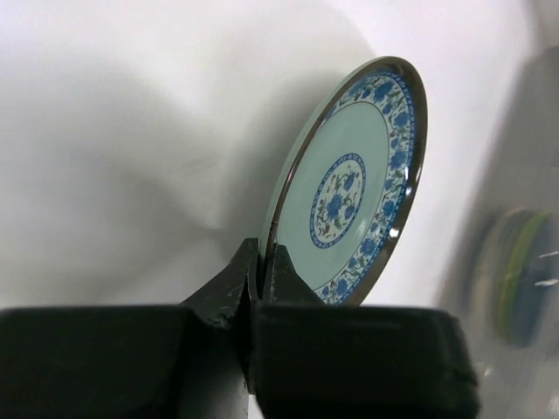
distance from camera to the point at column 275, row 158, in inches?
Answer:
6.9 in.
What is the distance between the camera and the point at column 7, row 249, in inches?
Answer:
It's about 4.3 in away.
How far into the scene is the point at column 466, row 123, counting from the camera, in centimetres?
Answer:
Maybe 30.7 cm.
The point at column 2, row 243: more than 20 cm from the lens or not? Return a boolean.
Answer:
false
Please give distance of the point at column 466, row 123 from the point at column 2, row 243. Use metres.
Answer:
The distance is about 0.337 m.
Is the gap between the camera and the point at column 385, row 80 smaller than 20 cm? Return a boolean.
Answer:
true
